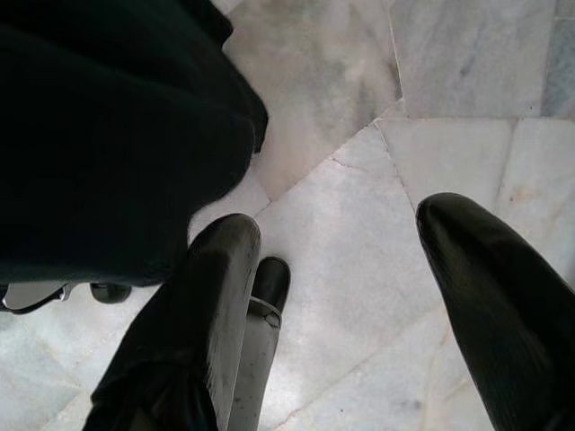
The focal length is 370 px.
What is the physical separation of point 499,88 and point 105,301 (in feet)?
2.46

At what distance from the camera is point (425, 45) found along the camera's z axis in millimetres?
611

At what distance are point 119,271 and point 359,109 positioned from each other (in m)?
0.56

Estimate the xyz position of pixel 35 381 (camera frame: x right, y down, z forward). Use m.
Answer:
(-0.475, 0.322, 0.682)

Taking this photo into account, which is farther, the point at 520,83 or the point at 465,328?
the point at 520,83

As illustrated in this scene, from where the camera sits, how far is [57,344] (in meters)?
0.67

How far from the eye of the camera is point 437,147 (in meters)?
0.62

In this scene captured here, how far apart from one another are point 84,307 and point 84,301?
0.039 feet

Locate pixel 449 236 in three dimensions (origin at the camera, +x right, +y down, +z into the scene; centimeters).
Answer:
(3.7, 0.6, 8.3)

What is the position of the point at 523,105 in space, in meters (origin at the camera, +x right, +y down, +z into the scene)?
(0.399, -0.178, 0.617)

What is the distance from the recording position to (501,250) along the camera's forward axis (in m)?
0.07

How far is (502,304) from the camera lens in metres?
0.07

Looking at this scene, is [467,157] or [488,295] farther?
[467,157]

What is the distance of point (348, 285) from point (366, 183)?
182mm

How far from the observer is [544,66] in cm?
61.1

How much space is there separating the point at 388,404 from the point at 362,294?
196 millimetres

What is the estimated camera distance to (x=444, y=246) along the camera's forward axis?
0.09 m

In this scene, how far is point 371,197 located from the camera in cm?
63.1

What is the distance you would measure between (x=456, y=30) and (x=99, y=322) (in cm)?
80.7

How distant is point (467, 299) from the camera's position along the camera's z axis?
3.04 inches

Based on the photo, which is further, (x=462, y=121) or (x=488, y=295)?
(x=462, y=121)
